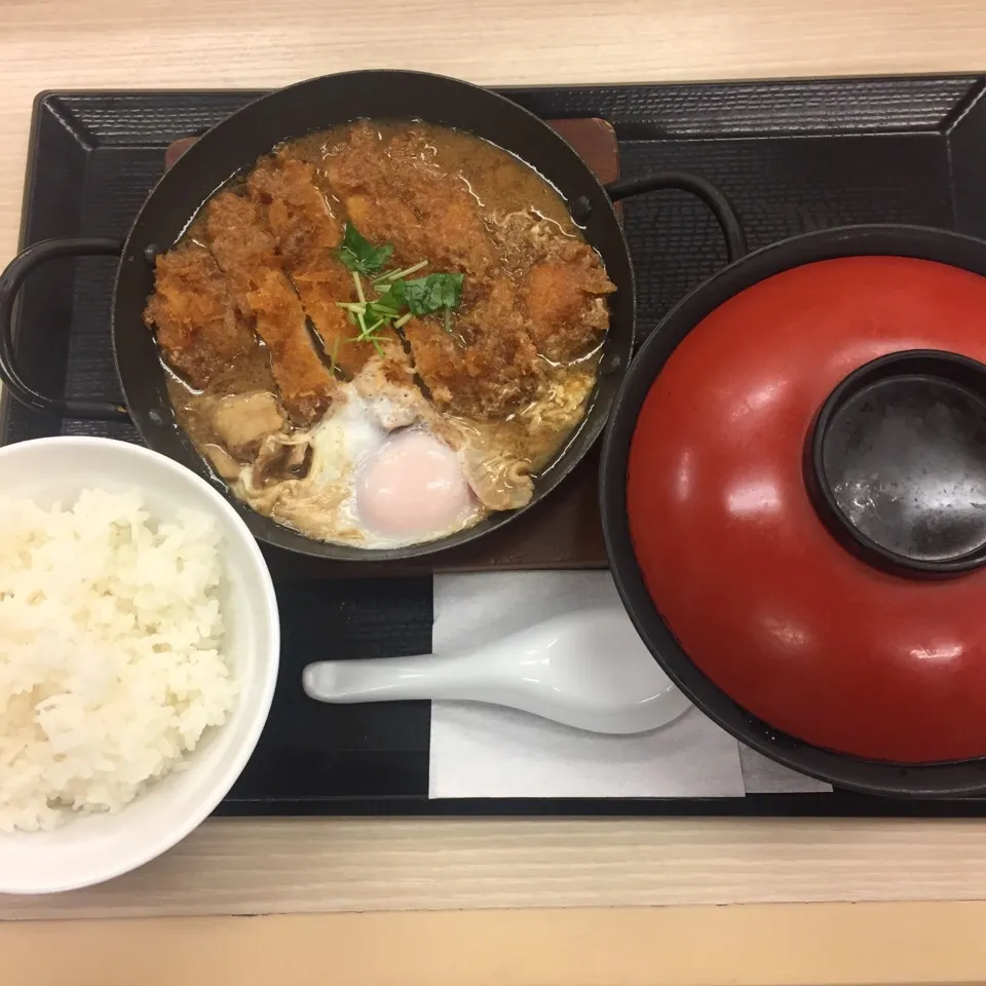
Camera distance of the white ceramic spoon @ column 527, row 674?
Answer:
About 39.8 centimeters.
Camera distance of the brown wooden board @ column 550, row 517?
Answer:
About 41.6 centimeters.
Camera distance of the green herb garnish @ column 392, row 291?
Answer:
About 44.0 centimeters.
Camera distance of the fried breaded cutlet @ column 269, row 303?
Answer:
About 43.3 centimeters.
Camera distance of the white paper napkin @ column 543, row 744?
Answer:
About 40.7 centimeters.
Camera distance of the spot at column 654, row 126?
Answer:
About 46.5 centimeters.
